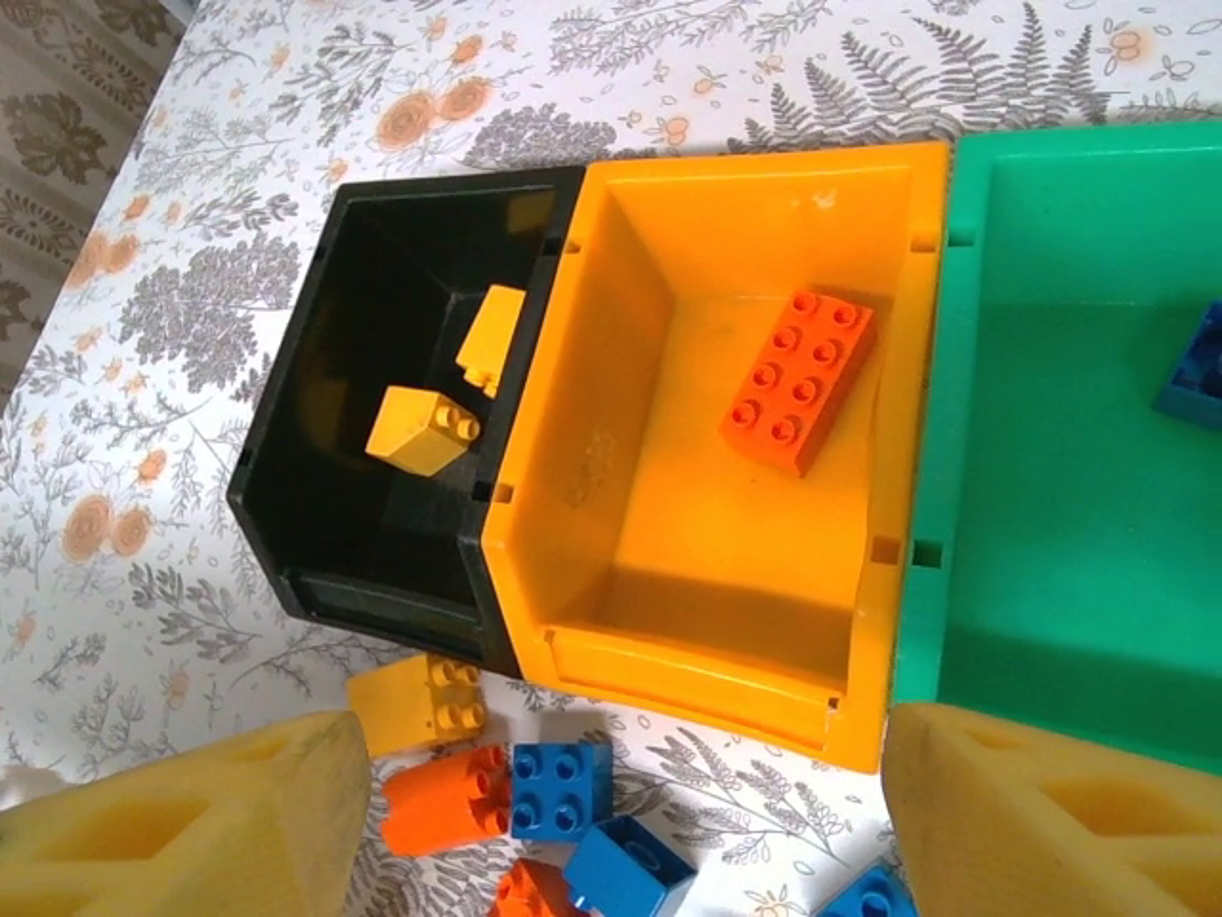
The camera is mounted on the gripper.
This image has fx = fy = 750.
Prompt: Could the robot's hand more easily wrap fully around the orange-yellow bin near <690, 581> than around the orange lego near <451, 801>?
Response: no

Prompt: Is the orange lego near <451, 801> less likely than the orange-yellow bin near <690, 581> to fit entirely within the robot hand?
Response: no

